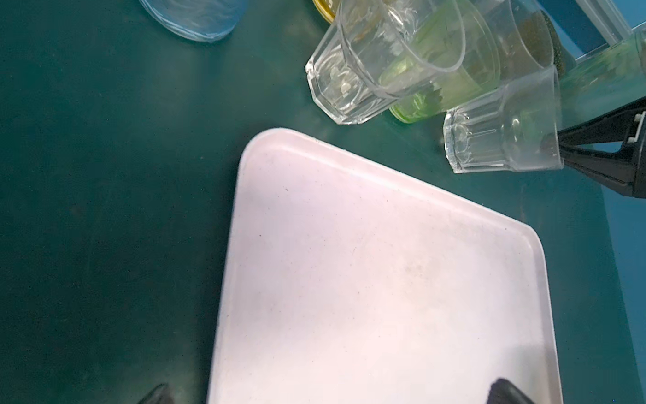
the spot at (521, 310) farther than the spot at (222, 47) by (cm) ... 12
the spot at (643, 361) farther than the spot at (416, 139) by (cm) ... 23
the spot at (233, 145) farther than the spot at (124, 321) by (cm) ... 5
